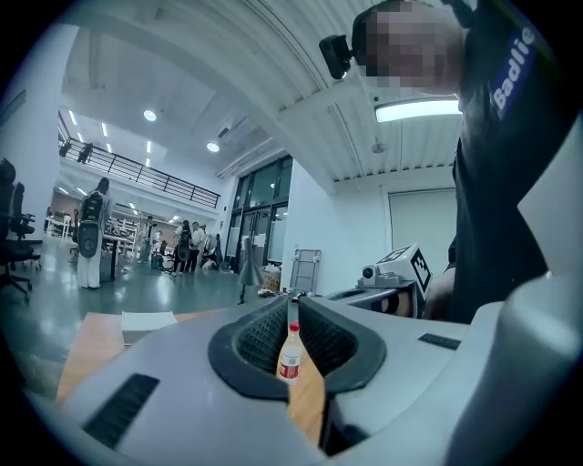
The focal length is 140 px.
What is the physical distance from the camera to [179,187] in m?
4.48

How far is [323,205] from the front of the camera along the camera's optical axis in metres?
3.07

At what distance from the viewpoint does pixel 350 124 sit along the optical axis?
1.45 m

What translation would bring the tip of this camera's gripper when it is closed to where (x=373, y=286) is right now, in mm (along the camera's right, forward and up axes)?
(114, 67, -29)

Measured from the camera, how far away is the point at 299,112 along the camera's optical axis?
4.402 ft

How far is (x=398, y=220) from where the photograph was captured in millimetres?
2292

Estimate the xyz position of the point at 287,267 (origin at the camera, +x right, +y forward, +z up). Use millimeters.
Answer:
(-98, 3207, -865)

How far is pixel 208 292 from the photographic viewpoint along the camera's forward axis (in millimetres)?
2460

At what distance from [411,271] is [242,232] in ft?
17.26

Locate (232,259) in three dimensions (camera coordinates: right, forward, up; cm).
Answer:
(-226.1, 499.0, -111.6)

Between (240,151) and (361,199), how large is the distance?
15.954ft

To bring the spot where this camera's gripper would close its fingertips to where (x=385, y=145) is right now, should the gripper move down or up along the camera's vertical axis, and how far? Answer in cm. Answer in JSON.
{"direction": "up", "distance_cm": 109.0}

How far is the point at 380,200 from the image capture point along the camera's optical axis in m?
2.43

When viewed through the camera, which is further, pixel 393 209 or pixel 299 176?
pixel 299 176

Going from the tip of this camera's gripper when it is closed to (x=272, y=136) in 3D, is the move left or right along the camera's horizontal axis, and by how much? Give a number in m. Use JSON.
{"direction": "left", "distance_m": 0.247}

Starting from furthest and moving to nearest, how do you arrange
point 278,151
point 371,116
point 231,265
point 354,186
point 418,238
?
1. point 231,265
2. point 278,151
3. point 354,186
4. point 418,238
5. point 371,116

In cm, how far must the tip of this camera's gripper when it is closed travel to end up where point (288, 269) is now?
318.1

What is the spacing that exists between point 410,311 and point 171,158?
6.91 metres

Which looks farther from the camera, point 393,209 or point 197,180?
point 197,180

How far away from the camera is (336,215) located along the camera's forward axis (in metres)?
2.86

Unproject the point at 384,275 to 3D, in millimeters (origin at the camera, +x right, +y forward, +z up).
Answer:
(134, 170, -64)

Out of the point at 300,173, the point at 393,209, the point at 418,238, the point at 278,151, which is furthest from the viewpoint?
the point at 278,151

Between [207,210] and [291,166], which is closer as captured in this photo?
[291,166]

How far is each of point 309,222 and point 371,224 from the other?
53.09 inches

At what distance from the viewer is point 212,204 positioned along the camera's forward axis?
5668mm

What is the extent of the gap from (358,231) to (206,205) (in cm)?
591.6

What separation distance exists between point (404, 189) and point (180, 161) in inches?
290.25
